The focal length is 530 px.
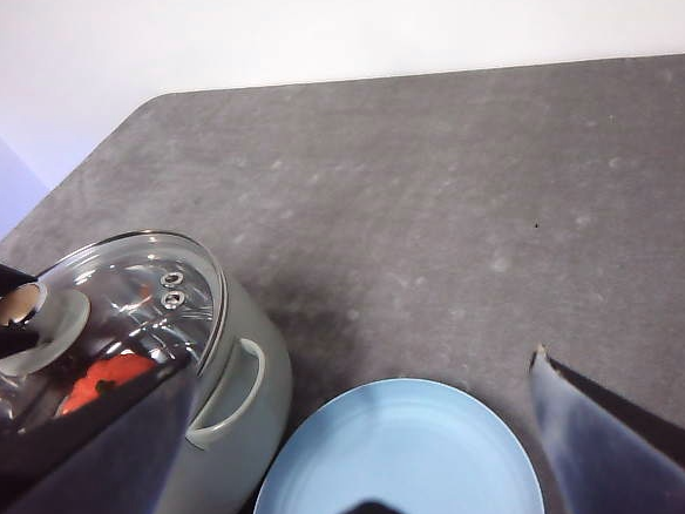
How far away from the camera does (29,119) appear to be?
1.271 metres

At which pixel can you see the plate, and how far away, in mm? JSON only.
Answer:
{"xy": [400, 465], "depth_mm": 388}

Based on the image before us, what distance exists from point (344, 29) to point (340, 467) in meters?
0.602

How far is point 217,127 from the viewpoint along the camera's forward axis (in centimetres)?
85.8

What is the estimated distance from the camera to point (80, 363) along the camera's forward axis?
1.471 feet

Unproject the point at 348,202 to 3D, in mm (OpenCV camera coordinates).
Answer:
(8, -64, 615)

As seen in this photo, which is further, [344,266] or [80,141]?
[80,141]

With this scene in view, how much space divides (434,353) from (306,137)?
1.350ft

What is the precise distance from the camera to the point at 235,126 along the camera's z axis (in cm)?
84.0

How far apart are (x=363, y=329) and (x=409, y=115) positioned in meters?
0.335

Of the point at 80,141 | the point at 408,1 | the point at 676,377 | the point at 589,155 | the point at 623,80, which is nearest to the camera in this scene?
the point at 676,377

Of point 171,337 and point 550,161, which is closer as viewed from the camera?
point 171,337

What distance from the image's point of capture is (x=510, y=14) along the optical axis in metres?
0.646

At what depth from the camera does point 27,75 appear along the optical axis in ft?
3.752

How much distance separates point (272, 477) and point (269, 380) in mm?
96

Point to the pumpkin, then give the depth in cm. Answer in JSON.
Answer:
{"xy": [102, 377], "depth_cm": 40.7}

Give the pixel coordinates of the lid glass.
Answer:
(120, 295)

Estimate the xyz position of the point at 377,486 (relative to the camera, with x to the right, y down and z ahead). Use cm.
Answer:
(2.5, 16.8, 38.5)

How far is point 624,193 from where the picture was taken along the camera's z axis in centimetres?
48.5

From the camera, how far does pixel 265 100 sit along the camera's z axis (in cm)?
86.6
